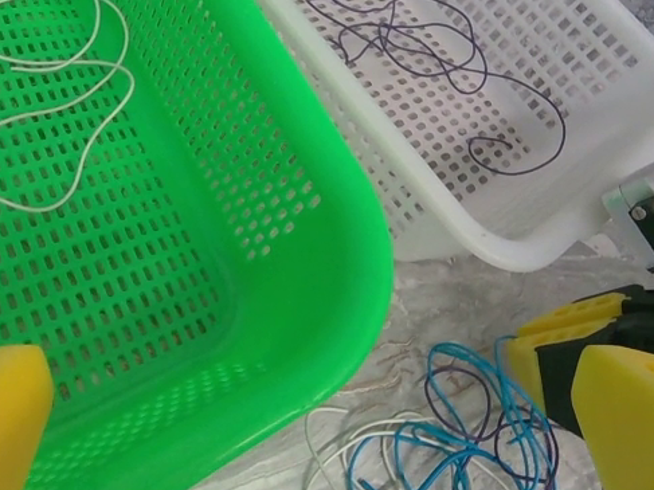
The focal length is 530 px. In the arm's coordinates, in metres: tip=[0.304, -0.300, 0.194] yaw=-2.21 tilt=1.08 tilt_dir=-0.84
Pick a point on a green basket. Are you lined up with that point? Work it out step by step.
Green basket: pixel (309, 165)
Spot straight below the gripper: (217, 438)
Error right in the picture ≈ 0.030 m
Error up in the picture ≈ 0.108 m
Picture right, in the arm's axes = (cos(yaw), sin(yaw)) = (cos(-2.21), sin(-2.21)) = (-0.597, -0.803)
Picture up, in the arm's axes = (-sin(yaw), cos(yaw)) = (0.803, -0.597)
Move = error right × picture right + error up × picture up = 0.030 × (-0.597, -0.803) + 0.108 × (0.803, -0.597) = (0.069, -0.089) m
Target = tip + move = (0.304, -0.300) + (0.069, -0.089) = (0.373, -0.389) m
Distance to move = √(0.069² + (-0.089)²) = 0.113 m
Lined up (within 0.02 m)? 0.113 ≥ 0.02, so no
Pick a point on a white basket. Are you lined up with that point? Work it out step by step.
White basket: pixel (591, 28)
Spot straight below the gripper: (217, 438)
Error right in the picture ≈ 0.246 m
Error up in the picture ≈ 0.283 m
Picture right, in the arm's axes = (cos(yaw), sin(yaw)) = (cos(-2.21), sin(-2.21)) = (-0.597, -0.803)
Picture up, in the arm's axes = (-sin(yaw), cos(yaw)) = (0.803, -0.597)
Move = error right × picture right + error up × picture up = 0.246 × (-0.597, -0.803) + 0.283 × (0.803, -0.597) = (0.080, -0.366) m
Target = tip + move = (0.304, -0.300) + (0.080, -0.366) = (0.384, -0.666) m
Distance to move = √(0.080² + (-0.366)²) = 0.375 m
Lined up (within 0.02 m)? 0.375 ≥ 0.02, so no
